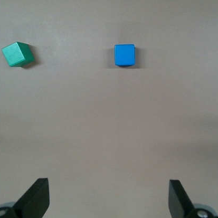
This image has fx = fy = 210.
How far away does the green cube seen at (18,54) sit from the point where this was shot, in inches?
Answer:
21.3
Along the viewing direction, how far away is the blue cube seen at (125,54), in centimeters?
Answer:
49.7
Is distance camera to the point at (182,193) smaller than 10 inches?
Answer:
Yes
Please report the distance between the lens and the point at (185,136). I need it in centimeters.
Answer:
57.0
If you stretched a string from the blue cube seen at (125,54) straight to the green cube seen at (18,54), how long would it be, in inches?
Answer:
10.9
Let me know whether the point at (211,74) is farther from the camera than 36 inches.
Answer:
No
